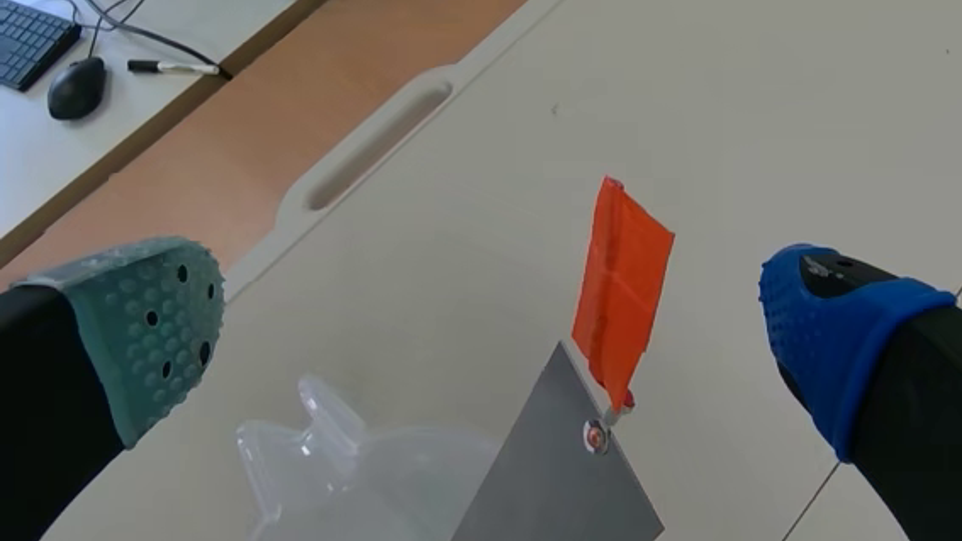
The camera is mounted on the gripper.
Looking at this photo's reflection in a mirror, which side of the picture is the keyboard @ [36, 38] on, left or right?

right

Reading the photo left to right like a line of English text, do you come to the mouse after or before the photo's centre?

before

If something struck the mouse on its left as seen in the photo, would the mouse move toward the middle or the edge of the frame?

the middle

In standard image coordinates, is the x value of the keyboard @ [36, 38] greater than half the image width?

no

